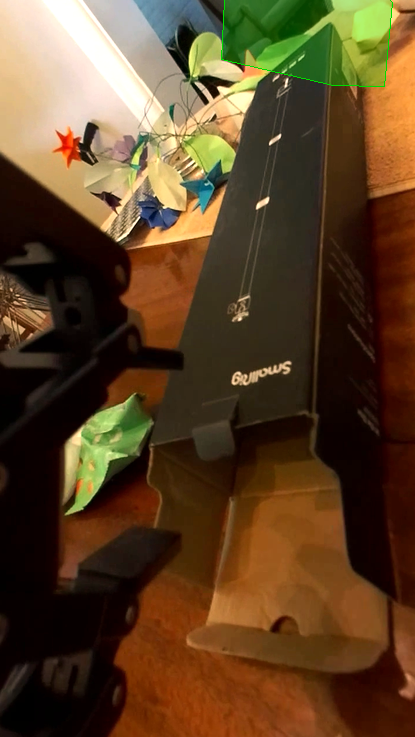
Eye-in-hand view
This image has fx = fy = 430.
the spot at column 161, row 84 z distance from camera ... 164.1 cm.
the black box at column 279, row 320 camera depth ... 19.2 cm.
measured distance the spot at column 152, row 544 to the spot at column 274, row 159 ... 26.4 cm.
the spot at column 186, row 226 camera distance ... 54.9 cm.
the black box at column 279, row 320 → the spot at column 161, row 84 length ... 181.0 cm.
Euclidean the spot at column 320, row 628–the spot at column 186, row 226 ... 47.9 cm.
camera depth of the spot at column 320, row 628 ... 17.2 cm.
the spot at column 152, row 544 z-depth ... 14.9 cm.
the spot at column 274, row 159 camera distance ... 29.9 cm.
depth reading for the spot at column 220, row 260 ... 26.5 cm.
